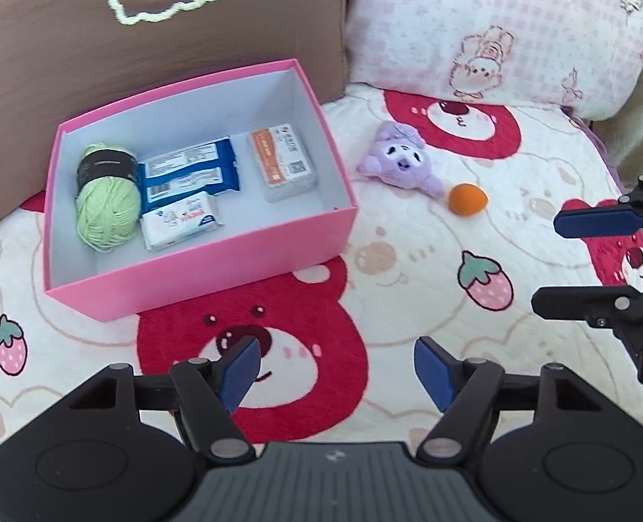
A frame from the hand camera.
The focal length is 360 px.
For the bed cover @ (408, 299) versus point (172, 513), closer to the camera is point (172, 513).
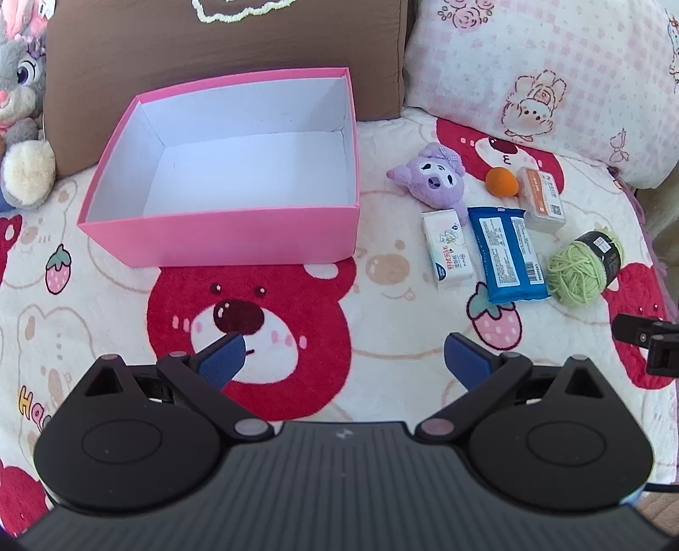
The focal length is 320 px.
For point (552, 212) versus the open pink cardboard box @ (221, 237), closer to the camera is the open pink cardboard box @ (221, 237).
